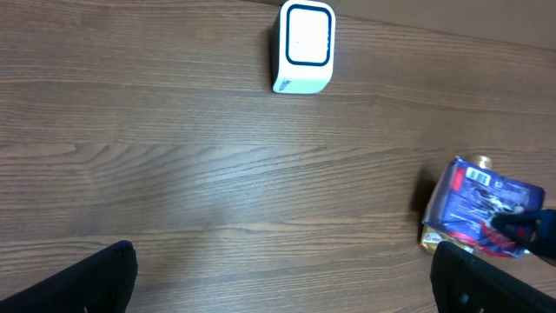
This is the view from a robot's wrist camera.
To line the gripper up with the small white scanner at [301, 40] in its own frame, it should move 1.3 in to the right and 1.7 in up.
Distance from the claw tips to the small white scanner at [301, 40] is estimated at 15.2 in.
